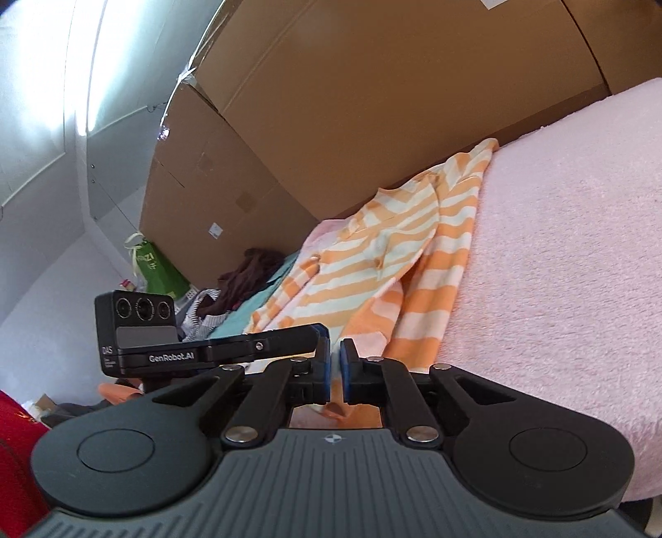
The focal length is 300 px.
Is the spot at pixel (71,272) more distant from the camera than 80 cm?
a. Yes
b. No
a.
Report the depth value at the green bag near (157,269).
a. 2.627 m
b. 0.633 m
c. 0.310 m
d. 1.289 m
d.
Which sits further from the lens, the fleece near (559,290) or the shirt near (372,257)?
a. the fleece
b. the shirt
b.
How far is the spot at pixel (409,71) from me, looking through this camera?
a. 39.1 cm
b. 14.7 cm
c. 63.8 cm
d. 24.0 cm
a.
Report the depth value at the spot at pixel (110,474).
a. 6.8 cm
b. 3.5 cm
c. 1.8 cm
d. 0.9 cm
b.
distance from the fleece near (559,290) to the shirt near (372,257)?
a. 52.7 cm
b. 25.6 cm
b.
